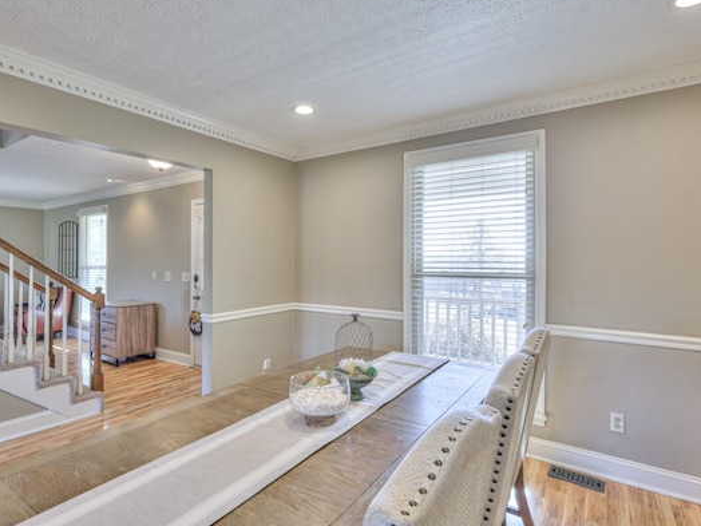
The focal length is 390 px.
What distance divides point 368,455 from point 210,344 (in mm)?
2212

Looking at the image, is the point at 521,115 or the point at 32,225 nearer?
the point at 521,115

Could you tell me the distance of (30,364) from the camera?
3.10m

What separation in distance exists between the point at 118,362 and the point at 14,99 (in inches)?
154

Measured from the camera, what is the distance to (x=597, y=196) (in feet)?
8.06

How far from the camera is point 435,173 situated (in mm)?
3076

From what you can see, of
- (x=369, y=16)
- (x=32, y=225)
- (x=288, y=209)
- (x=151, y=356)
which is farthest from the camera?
(x=32, y=225)

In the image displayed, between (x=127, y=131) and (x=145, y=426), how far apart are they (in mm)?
1953

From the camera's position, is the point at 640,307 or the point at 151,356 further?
the point at 151,356

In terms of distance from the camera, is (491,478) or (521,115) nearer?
(491,478)

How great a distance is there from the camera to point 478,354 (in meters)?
2.85

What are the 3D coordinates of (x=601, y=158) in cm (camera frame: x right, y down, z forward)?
(154, -64, 245)

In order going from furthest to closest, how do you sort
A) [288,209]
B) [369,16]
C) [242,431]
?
1. [288,209]
2. [369,16]
3. [242,431]

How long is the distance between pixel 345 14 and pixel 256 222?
6.77 ft

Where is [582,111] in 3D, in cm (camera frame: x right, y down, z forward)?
(146, -95, 250)

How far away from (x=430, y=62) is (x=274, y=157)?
1.88 meters

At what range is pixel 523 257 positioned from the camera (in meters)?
2.70

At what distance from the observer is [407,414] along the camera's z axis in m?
1.51

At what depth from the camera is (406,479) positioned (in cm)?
53

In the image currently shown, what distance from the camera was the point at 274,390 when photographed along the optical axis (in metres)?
1.75

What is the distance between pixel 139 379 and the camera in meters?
4.38

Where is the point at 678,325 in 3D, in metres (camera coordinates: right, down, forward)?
(1.85, 0.36, 2.24)

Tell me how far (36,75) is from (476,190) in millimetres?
2777
